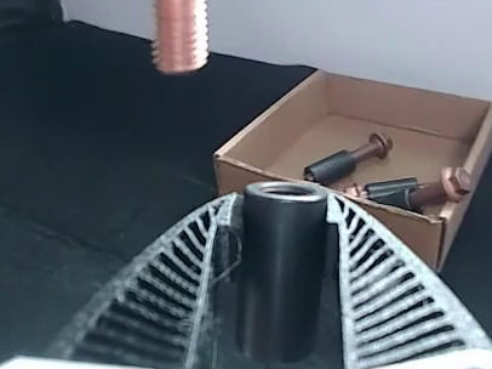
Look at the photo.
- object width the black sleeve near x=286, y=267: 0.020 m
- lens-to-box near x=470, y=169 distance: 0.326 m
- distance from camera to the black sleeve near x=286, y=267: 0.119 m
- the black sleeve near x=286, y=267 length: 0.040 m
